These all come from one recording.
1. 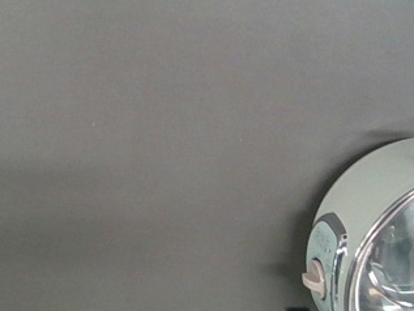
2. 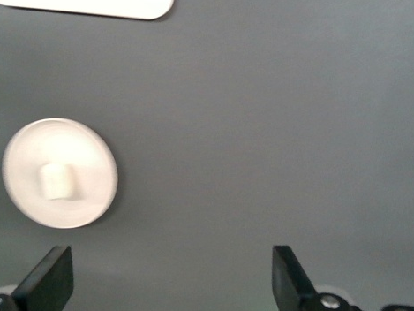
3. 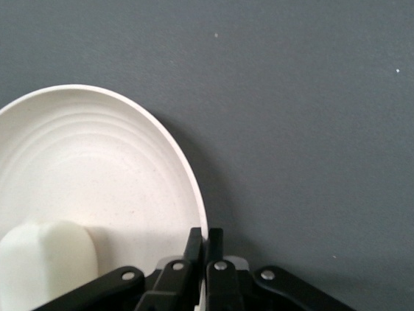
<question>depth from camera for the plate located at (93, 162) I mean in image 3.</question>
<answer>7.8 inches.</answer>
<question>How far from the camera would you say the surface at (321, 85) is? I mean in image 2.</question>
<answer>22.0 inches.</answer>
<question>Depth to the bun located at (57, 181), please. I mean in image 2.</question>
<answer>22.6 inches.</answer>
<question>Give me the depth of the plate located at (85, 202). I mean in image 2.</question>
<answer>23.8 inches.</answer>
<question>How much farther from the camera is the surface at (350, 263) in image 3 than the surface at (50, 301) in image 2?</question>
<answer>1.2 inches.</answer>
